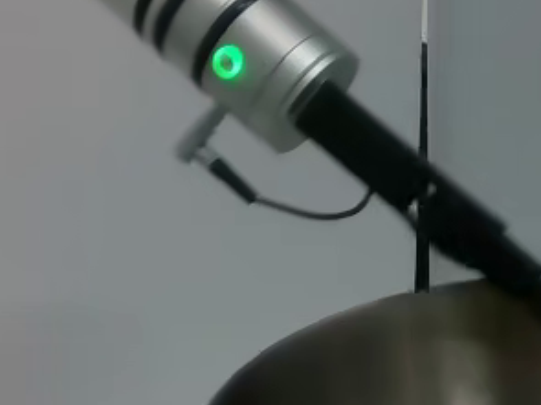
Tell me the distance from the viewpoint to the spot at (351, 44). Use m. 0.956 m
Tell me the distance from the viewpoint to the spot at (452, 10). Use m. 0.961 m
Tell me the distance from the viewpoint to the spot at (375, 52). Use m. 0.966 m
Tell me the distance from the viewpoint to the spot at (466, 160). Use m. 0.950 m
